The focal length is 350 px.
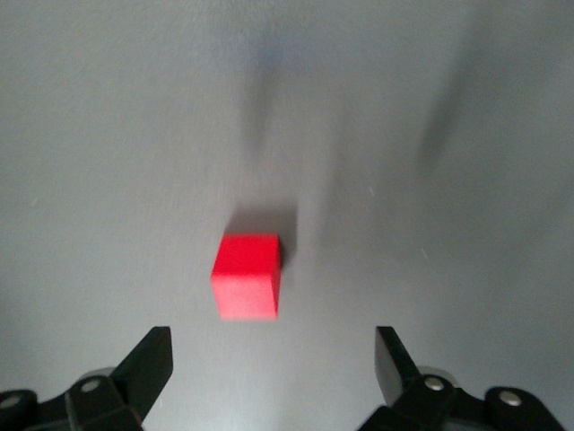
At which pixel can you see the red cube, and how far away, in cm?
(246, 277), 18.9 cm

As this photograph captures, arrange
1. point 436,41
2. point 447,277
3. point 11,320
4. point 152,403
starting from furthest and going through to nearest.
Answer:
1. point 11,320
2. point 447,277
3. point 436,41
4. point 152,403

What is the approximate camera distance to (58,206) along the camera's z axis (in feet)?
0.699

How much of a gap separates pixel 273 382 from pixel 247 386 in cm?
2.4

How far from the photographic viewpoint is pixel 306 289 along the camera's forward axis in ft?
0.782

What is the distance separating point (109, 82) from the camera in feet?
0.561

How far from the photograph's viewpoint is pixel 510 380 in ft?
0.915

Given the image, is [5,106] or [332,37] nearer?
[332,37]

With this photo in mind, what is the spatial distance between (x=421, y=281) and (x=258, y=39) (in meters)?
0.175

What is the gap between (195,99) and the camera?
173 mm

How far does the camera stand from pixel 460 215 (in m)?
0.200

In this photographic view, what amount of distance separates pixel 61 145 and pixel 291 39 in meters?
0.138

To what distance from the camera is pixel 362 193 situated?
7.72 inches

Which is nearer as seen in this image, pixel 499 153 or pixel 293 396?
pixel 499 153

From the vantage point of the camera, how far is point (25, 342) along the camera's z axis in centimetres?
29.1

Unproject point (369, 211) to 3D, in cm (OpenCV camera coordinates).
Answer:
(4.6, -0.3, 20.2)

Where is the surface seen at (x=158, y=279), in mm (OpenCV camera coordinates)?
(-91, 44, 241)

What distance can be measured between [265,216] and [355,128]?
73mm
